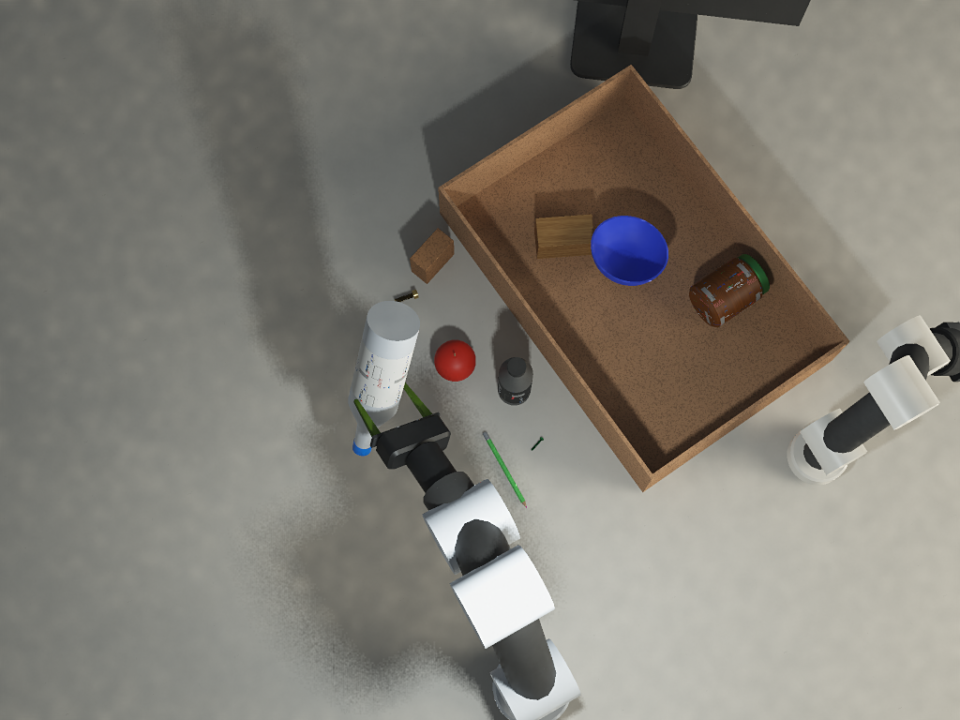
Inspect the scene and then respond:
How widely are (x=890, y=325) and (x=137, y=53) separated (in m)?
1.421

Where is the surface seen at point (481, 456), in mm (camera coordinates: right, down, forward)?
(2, 161, 2318)

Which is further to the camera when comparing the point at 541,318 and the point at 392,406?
the point at 541,318

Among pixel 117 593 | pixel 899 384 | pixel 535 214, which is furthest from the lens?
pixel 535 214

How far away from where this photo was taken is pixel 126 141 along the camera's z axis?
2466 millimetres

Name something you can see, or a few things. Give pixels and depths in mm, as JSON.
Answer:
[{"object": "pencil", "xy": [504, 469], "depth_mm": 2305}, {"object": "bowl", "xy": [629, 250], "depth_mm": 2381}]

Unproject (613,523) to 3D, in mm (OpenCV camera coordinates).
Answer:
(221, 270, 2289)

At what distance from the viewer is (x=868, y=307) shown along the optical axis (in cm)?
238.9

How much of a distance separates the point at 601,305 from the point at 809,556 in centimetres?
54.4

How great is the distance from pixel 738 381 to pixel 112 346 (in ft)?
3.498

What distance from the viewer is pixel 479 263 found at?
7.823 feet

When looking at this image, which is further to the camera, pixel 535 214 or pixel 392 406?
pixel 535 214

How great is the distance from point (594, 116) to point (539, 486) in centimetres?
67.4

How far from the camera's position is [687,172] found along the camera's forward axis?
95.39 inches

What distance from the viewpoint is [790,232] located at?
242.5cm

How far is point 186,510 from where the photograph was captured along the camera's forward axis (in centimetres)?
229.2

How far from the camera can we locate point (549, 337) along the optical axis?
2.248 metres

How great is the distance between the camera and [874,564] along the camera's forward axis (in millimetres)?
2273
